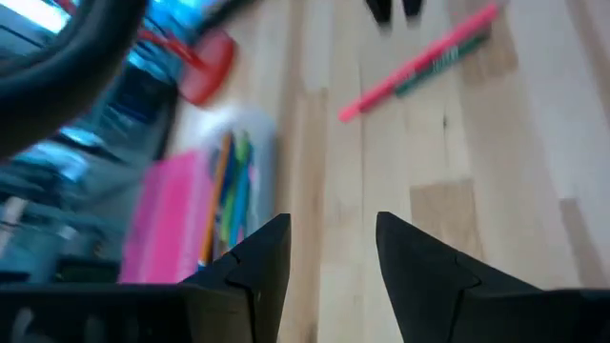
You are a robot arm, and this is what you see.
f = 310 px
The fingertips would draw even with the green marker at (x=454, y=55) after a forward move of 18.3 cm.
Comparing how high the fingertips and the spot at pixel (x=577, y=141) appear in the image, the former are lower.
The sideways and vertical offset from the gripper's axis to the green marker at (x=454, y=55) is 11.4 cm right and 6.2 cm up.
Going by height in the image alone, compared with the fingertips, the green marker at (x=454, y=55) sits higher.
